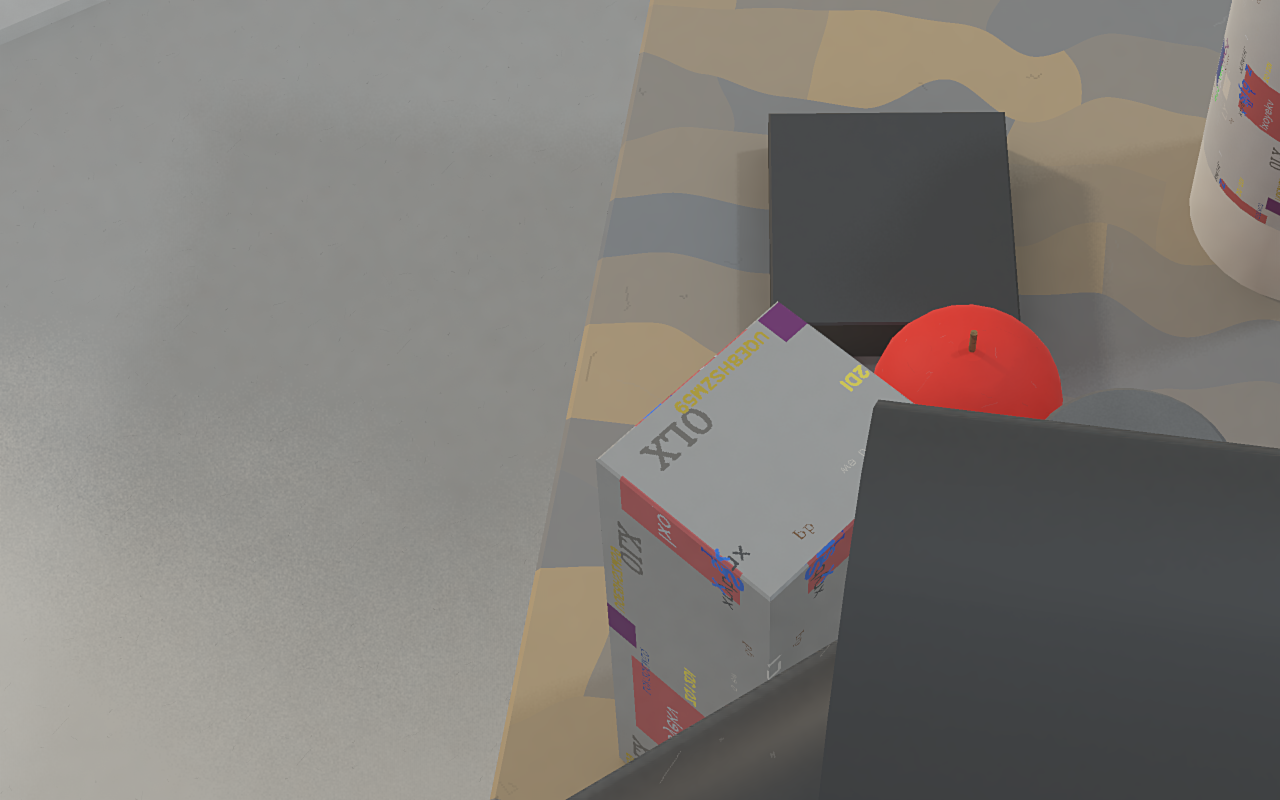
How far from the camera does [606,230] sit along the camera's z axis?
1.082 meters

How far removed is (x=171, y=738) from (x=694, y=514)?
41.31 inches

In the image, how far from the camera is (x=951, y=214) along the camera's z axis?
3.453ft

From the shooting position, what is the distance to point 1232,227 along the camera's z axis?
1039 millimetres

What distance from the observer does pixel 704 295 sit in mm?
1062

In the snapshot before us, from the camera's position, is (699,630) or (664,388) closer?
(699,630)

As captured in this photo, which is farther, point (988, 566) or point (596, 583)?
point (596, 583)

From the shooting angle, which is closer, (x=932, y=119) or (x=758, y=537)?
(x=758, y=537)

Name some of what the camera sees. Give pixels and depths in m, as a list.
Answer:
- box (888,220): 1.052 m

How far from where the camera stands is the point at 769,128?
107.9cm

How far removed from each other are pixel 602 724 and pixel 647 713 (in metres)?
0.061

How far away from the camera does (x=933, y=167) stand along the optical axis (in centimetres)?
106.5

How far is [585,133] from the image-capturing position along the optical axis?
6.677 feet

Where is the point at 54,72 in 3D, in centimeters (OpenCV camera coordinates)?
(-43.7, -24.5, 208.3)

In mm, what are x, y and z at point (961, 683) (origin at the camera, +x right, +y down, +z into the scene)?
(48, 42, 413)

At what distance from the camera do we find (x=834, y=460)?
0.793 m

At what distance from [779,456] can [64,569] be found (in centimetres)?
113.2

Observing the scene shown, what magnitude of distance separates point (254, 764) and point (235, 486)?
0.209 meters
